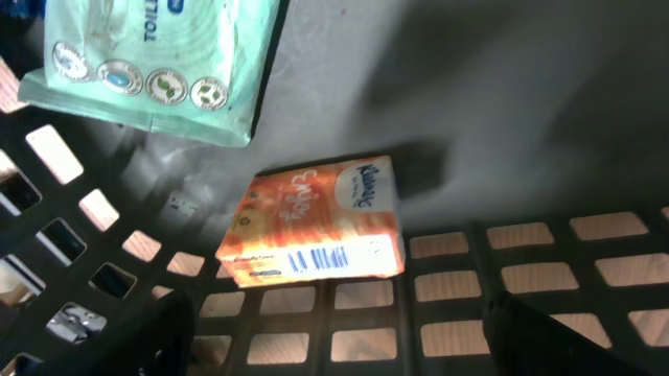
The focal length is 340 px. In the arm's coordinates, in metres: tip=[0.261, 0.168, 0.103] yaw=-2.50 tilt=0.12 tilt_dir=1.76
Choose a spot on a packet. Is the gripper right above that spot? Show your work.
Packet: pixel (315, 230)
Where the gripper would land: (343, 197)
Error right in the image ≈ -0.010 m
Error up in the image ≈ -0.007 m
Image right, in the arm's axes = (cos(yaw), sin(yaw)) = (cos(-2.50), sin(-2.50)) = (-0.801, -0.598)
Image up, in the arm's axes = (-sin(yaw), cos(yaw)) = (0.598, -0.801)
Move = error right × image right + error up × image up = -0.010 × (-0.801, -0.598) + (-0.007) × (0.598, -0.801) = (0.004, 0.012) m
Goal = tip + move = (0.261, 0.168) + (0.004, 0.012) = (0.265, 0.180) m
Distance to move = √(0.004² + 0.012²) = 0.013 m
Lined up (within 0.02 m)? 0.013 < 0.02, so yes
